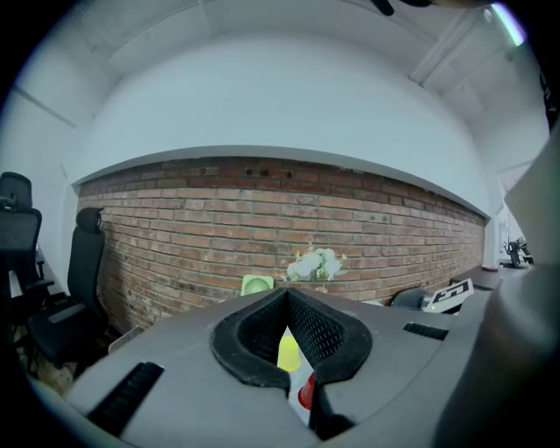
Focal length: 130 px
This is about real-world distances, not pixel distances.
| the point at (171, 266) → the point at (176, 308) length | 0.239 m |
| the point at (176, 308) depth from viewpoint | 0.526 m |
| the point at (311, 114) observed depth | 0.480 m |
